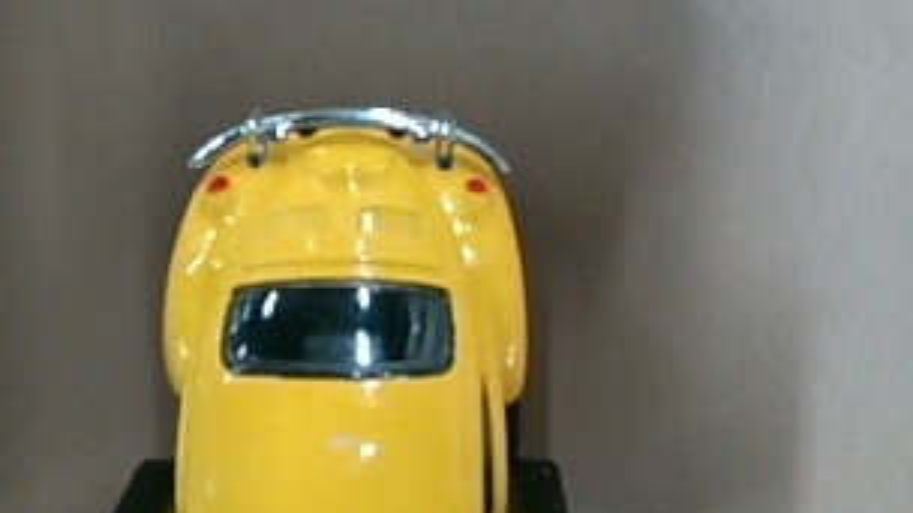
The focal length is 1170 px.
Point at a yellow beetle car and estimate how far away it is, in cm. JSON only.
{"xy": [343, 319], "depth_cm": 13.0}
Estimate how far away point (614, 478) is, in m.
0.160
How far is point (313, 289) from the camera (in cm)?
13.1
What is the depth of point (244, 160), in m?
0.144
